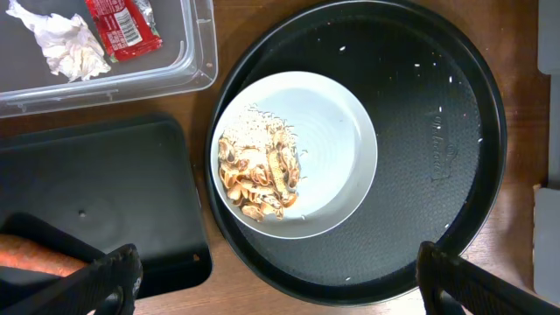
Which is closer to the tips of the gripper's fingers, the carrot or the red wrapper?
The red wrapper

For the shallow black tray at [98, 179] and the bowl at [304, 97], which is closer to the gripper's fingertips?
The bowl

